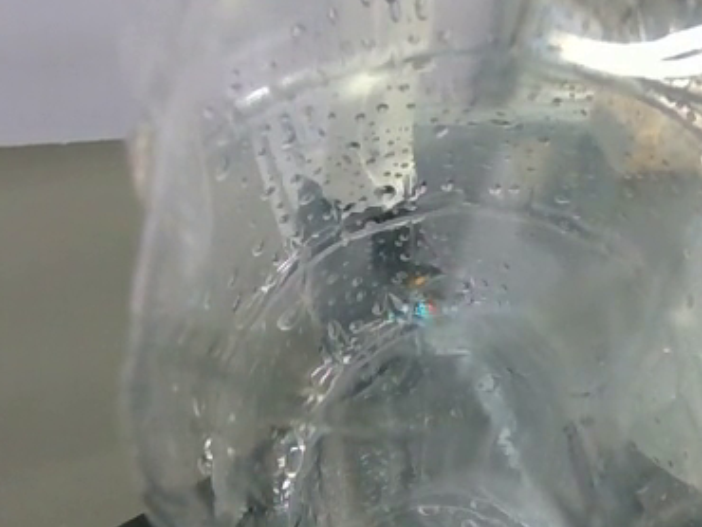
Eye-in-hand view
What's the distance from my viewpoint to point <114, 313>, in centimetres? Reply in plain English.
In this image, the depth of point <114, 313> is roughly 61.8cm.

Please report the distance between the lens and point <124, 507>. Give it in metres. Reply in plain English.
The depth of point <124, 507> is 0.497m.

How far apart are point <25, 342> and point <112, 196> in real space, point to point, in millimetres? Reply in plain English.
The estimated distance from point <112, 196> to point <25, 342> is 179mm.

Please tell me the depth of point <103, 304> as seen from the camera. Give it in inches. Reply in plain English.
Point <103, 304> lies at roughly 24.6in from the camera.

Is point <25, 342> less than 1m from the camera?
yes

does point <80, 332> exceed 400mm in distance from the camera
yes

